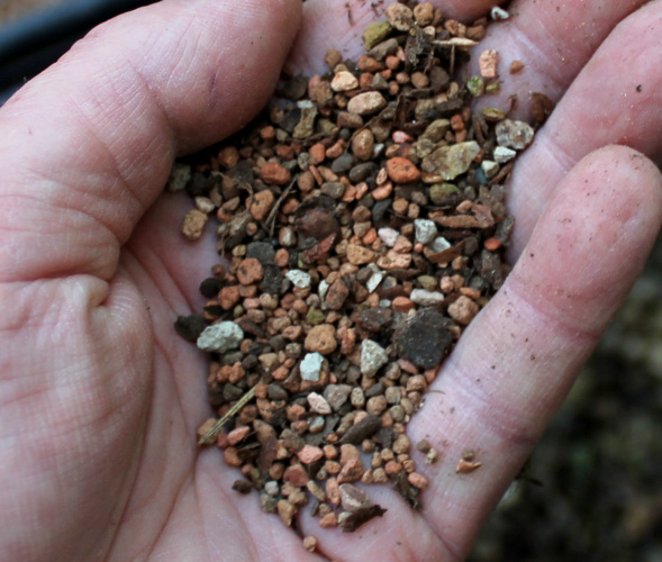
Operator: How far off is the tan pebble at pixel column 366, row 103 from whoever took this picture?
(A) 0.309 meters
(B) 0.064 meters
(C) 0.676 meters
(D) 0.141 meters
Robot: D
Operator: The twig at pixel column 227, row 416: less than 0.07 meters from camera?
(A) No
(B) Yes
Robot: A
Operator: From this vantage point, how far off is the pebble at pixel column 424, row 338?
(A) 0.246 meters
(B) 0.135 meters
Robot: B
